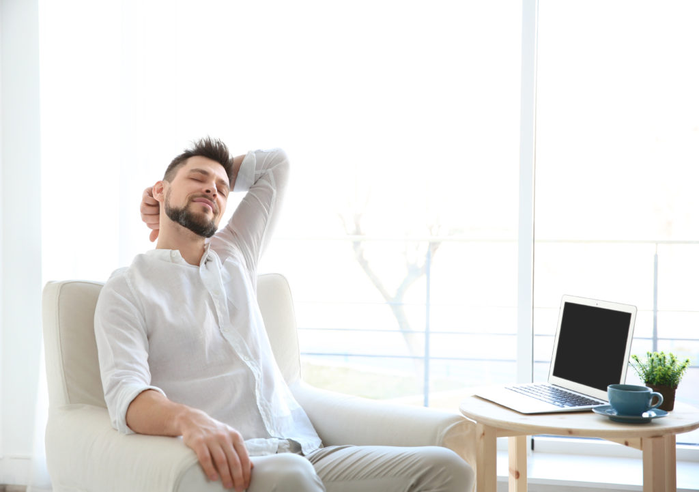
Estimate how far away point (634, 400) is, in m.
1.508
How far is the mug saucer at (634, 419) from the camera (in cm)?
151.8
